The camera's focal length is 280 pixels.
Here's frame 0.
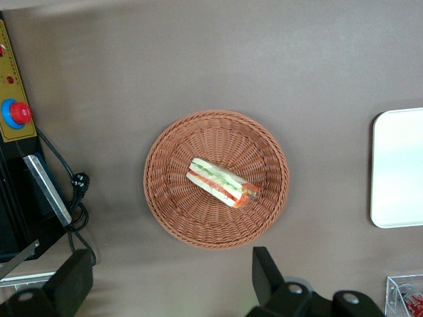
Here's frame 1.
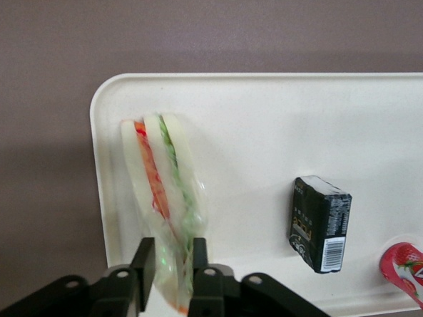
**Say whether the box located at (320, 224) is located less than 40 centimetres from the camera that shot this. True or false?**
True

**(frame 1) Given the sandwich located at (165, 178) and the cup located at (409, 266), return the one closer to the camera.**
The sandwich, it seems.

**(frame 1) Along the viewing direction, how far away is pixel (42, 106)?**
Its depth is about 22.8 centimetres.

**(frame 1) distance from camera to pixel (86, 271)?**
26.8 centimetres or so.

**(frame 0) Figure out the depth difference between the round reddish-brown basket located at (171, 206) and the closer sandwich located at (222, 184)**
It's 9.6 centimetres farther away.

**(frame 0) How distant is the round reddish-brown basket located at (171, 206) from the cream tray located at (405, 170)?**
I'd say 52.1 centimetres.

